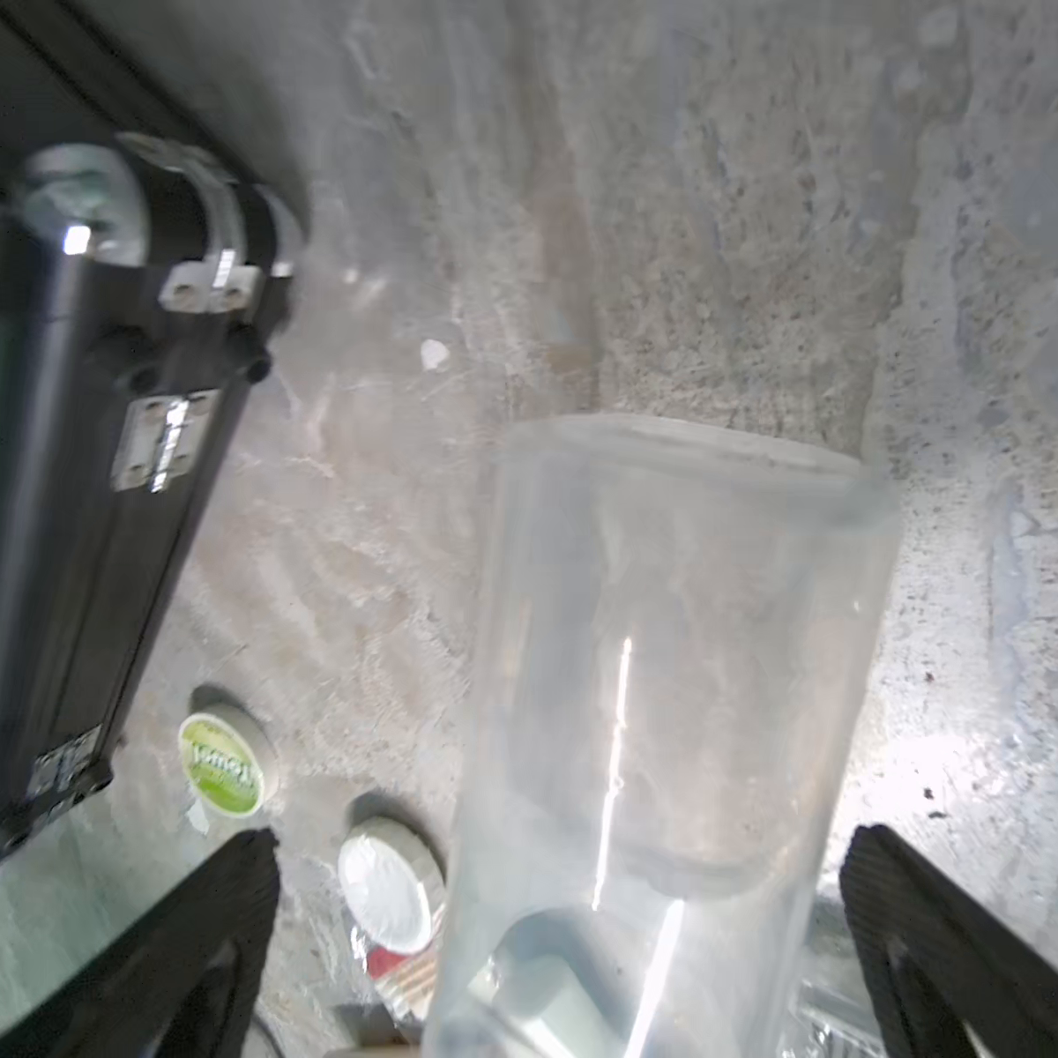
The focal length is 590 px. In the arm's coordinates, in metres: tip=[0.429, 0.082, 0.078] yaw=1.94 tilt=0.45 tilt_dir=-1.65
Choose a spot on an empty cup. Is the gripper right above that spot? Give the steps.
Empty cup: at (666, 688)
Spot straight below the gripper: (657, 662)
Gap right in the picture ≈ 0.003 m
Gap up in the picture ≈ -0.006 m
Picture right, in the arm's axes = (cos(yaw), sin(yaw)) = (cos(1.94), sin(1.94)) = (-0.361, 0.933)
Picture up, in the arm's axes = (-sin(yaw), cos(yaw)) = (-0.933, -0.361)
Move = gap right * picture right + gap up * picture up = 0.003 * (-0.361, 0.933) + (-0.006) * (-0.933, -0.361) = (0.005, 0.005) m
Goal = tip + move = (0.429, 0.082) + (0.005, 0.005) = (0.434, 0.087) m
Distance to move = sqrt(0.005^2 + 0.005^2) = 0.007 m
Lined up (within 0.02 m)? 0.007 < 0.02, so yes
